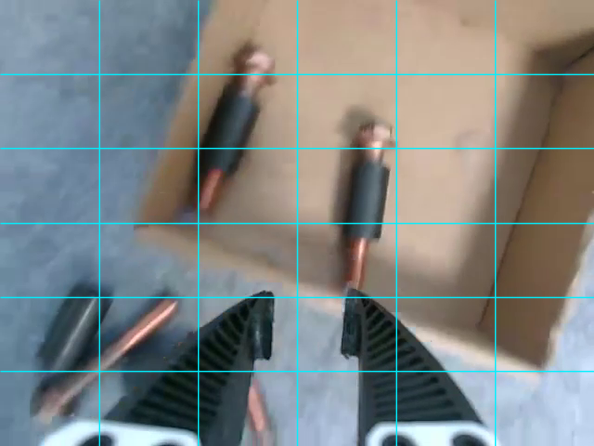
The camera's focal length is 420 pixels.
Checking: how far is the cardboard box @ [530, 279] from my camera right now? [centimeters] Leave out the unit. 17.7
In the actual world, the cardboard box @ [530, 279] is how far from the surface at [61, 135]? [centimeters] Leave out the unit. 21.8
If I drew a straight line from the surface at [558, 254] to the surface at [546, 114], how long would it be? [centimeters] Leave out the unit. 7.3
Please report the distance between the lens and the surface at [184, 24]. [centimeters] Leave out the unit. 19.8
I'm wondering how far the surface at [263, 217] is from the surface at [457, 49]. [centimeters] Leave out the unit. 12.2
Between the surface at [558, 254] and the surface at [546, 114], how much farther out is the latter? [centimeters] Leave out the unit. 3.3
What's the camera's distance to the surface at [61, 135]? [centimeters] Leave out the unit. 19.4
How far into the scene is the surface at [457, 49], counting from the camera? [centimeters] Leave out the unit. 20.0
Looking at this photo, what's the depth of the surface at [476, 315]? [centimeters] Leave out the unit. 19.8
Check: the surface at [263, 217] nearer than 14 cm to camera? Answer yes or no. no
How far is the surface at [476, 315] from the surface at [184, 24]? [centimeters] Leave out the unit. 19.4
